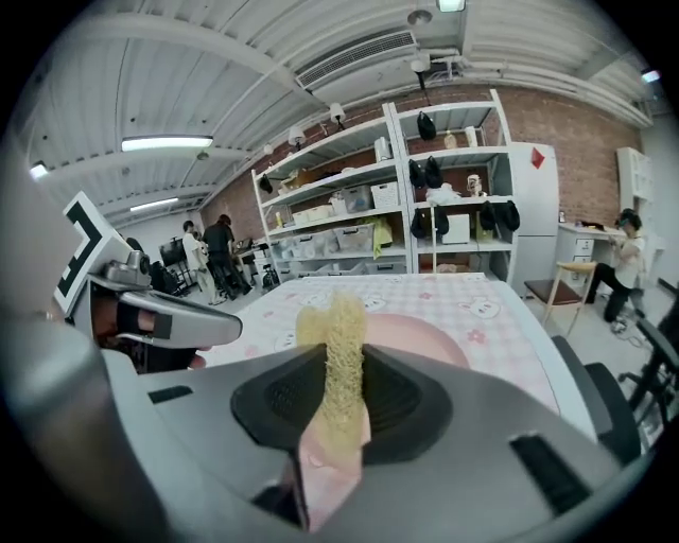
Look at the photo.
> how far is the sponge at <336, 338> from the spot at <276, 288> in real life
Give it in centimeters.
59.0 cm
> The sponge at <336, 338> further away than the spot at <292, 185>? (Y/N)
N
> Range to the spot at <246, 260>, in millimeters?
3048 mm
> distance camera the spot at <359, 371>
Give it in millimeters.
92 mm
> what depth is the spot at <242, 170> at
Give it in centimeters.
276.5 cm
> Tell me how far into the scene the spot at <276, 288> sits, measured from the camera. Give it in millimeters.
616 mm
